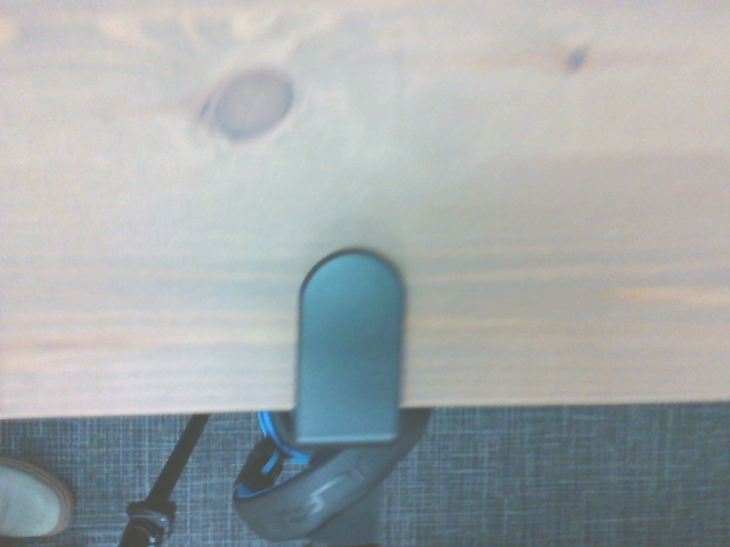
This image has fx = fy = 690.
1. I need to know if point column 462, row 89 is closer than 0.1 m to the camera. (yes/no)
No
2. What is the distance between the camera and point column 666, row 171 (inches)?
8.7
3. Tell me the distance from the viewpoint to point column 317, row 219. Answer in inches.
8.6
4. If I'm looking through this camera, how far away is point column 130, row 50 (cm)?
21.2
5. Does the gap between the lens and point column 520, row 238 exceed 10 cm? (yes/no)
Yes
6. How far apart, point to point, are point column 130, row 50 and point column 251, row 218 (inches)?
2.4
